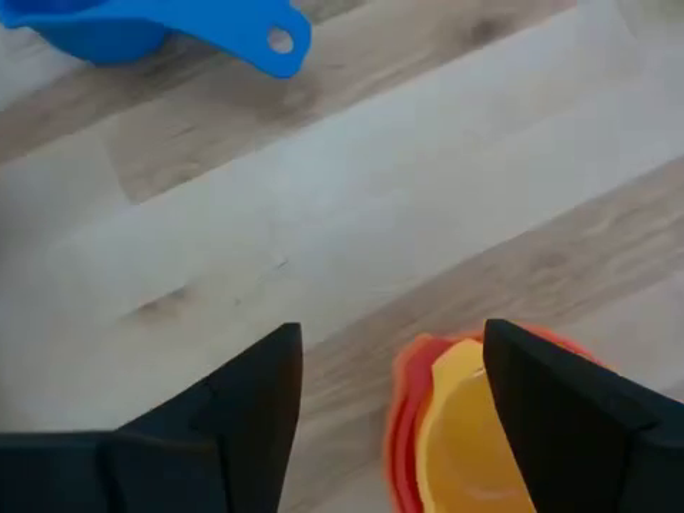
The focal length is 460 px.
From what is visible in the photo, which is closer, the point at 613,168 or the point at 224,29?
the point at 224,29

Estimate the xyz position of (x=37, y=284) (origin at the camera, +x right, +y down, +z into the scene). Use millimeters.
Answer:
(-136, 12, 208)

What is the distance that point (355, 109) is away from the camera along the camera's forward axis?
0.692 feet

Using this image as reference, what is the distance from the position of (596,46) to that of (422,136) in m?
0.093

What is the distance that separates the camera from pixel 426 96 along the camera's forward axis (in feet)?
0.693

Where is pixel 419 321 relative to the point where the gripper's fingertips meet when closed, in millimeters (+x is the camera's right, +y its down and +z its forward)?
(23, 9, 99)

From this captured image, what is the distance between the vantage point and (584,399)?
67 millimetres

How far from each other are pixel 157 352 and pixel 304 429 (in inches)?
2.92

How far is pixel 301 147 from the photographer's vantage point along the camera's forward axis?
0.210 metres

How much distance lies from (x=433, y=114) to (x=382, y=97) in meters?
0.025

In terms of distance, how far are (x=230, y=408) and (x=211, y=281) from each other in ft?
0.492

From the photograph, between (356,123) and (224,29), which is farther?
(356,123)

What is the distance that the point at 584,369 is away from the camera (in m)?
0.077

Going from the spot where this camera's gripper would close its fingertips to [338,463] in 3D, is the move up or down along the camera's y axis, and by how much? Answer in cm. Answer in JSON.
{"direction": "down", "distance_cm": 7.3}

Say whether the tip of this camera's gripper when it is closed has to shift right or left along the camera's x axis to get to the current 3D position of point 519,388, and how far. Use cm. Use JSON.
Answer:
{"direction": "right", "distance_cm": 2.2}

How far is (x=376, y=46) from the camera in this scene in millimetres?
212

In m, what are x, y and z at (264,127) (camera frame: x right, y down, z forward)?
(-0.035, -0.059, 0.210)

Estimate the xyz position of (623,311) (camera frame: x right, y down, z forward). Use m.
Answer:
(0.130, 0.025, 0.209)

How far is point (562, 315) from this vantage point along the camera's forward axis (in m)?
0.208

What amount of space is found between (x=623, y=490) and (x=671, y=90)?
221 millimetres

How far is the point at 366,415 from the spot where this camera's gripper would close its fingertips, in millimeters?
111

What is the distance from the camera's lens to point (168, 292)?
0.208m

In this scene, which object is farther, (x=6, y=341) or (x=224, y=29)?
(x=6, y=341)

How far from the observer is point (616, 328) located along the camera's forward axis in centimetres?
20.9

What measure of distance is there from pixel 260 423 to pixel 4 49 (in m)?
0.230
